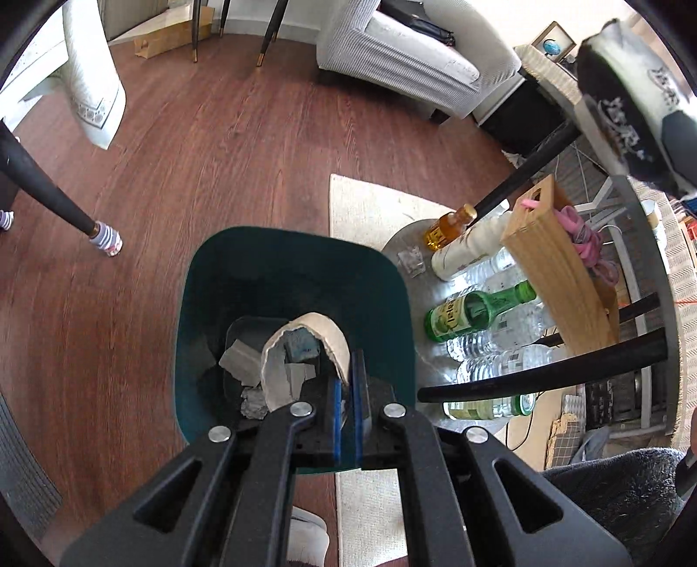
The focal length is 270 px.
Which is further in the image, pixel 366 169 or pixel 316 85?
pixel 316 85

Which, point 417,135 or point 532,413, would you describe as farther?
point 417,135

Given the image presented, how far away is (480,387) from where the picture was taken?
0.292 meters

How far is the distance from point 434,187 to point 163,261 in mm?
829

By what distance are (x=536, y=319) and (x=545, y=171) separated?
1631 millimetres

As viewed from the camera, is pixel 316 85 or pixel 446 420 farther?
pixel 316 85

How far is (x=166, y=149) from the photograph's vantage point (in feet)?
1.729

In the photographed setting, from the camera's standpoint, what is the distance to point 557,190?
26.2cm

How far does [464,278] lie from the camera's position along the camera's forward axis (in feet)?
1.656

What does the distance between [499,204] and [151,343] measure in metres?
0.711

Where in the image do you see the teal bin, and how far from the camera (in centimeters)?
(218, 279), 28.5 centimeters

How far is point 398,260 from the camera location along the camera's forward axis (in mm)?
487

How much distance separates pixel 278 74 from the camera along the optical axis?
788mm

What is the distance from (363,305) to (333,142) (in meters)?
0.603

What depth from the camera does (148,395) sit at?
0.364 m

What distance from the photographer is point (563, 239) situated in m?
0.216

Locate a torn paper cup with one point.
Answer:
(305, 353)

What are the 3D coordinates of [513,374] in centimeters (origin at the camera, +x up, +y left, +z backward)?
(-9.8, -19.2, -25.2)

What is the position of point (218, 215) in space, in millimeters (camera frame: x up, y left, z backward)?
(163, 283, -530)
